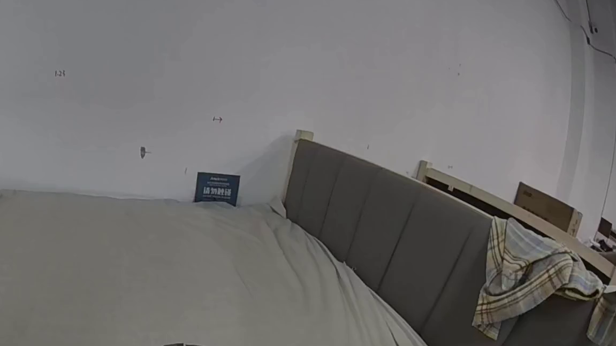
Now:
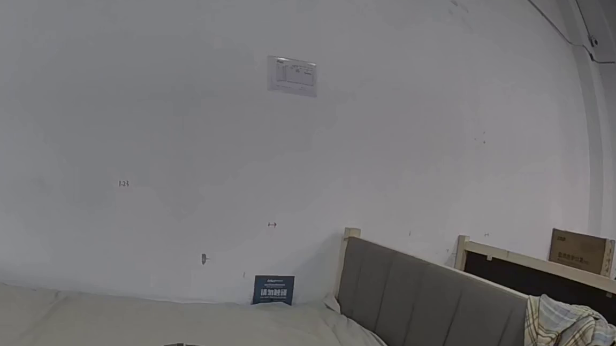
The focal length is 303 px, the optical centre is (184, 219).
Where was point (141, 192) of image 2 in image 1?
[78, 82]
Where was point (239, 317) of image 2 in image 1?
[179, 217]
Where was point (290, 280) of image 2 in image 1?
[236, 180]
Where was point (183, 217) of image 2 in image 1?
[122, 108]
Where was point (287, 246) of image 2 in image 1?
[233, 144]
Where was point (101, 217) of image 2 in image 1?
[36, 110]
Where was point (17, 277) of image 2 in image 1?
out of view
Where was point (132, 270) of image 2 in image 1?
[68, 165]
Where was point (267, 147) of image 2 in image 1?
[216, 38]
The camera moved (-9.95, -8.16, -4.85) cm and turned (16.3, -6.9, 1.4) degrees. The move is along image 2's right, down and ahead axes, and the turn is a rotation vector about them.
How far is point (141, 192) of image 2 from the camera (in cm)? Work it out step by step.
Same point in image 1: (78, 82)
Lens distortion: too large to triangulate
Depth ≈ 119.9 cm
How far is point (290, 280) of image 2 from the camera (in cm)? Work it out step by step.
Same point in image 1: (236, 180)
Lens distortion: too large to triangulate
Depth ≈ 124.1 cm
